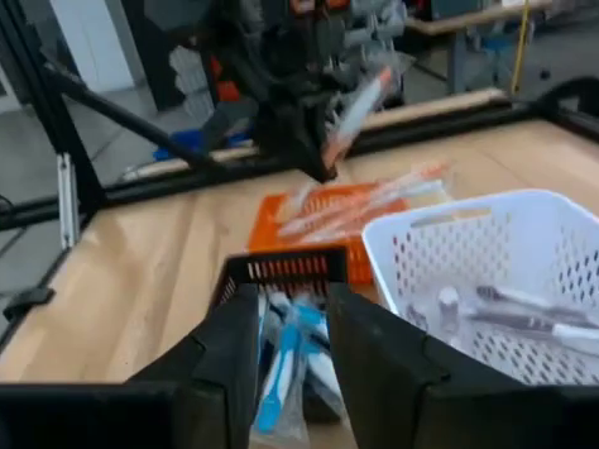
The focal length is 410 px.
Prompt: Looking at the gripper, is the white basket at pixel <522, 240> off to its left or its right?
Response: right

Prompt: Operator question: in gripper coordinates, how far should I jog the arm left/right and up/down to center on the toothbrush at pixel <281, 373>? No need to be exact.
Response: 1 cm to the right and 12 cm down

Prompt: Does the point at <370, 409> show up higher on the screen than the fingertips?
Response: no

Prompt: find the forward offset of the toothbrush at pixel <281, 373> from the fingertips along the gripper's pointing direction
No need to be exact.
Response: 11 cm

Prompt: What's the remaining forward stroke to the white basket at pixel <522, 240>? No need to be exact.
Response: 20 cm

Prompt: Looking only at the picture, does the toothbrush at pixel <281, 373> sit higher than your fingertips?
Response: no

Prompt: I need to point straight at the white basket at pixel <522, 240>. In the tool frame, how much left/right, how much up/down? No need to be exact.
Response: 21 cm to the right and 7 cm down

